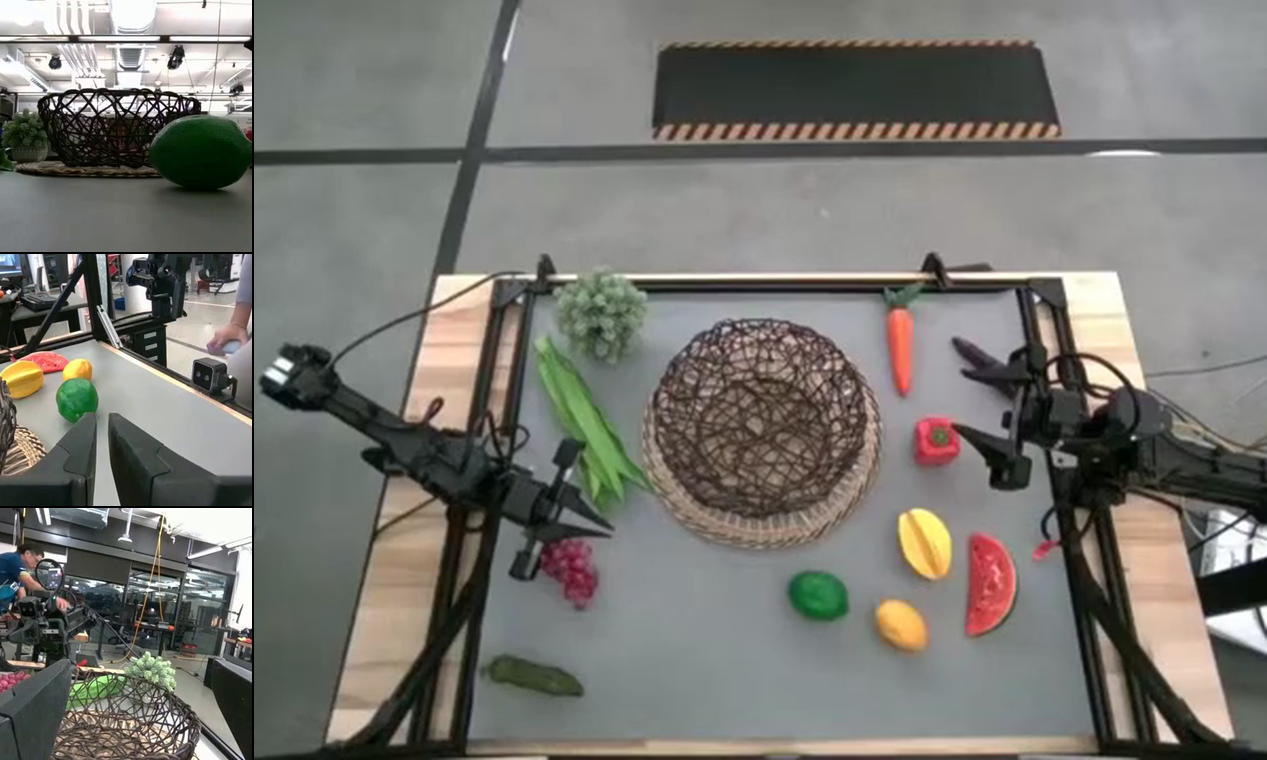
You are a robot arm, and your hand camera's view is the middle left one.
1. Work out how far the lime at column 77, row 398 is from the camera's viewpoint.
Around 13.1 in.
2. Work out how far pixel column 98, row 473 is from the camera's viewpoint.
Around 10.4 in.
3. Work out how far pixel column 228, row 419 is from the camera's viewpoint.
Around 12.9 in.
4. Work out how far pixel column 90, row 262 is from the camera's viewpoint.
Around 27.2 in.
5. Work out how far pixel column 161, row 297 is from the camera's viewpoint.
Around 34.3 in.
